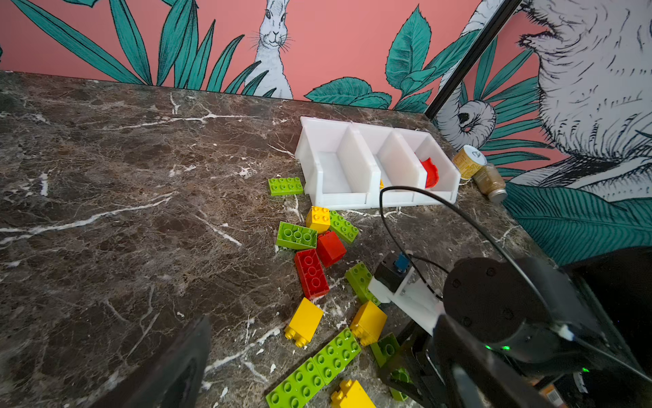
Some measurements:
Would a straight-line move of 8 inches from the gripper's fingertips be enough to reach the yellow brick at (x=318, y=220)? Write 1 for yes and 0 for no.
0

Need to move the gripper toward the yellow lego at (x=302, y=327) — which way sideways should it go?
left

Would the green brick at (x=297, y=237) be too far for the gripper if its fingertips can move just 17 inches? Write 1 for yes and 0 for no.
0

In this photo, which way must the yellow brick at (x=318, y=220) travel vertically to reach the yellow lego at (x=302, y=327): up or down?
down

